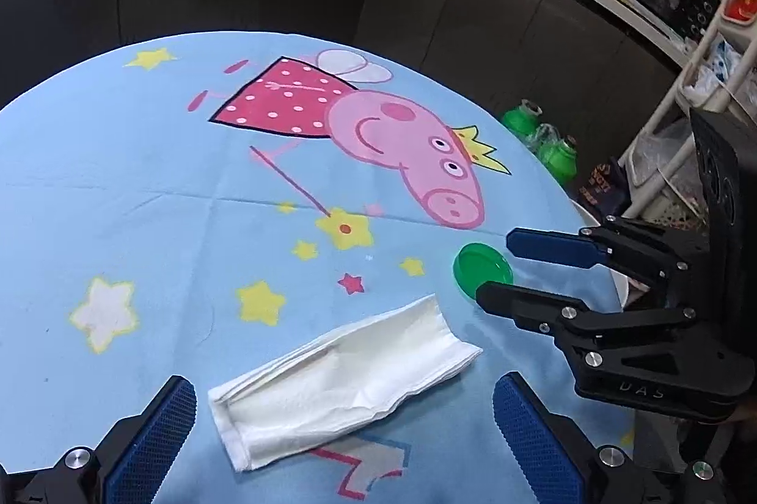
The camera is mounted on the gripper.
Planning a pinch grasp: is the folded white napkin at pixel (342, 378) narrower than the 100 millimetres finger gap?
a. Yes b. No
a. Yes
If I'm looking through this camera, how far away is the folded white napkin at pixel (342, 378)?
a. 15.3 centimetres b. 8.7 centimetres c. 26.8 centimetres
a. 15.3 centimetres
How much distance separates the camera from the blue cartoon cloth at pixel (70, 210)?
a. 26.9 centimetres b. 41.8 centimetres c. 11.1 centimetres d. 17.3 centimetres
d. 17.3 centimetres
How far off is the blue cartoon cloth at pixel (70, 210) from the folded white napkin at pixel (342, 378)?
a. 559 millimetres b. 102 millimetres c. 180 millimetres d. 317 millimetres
c. 180 millimetres
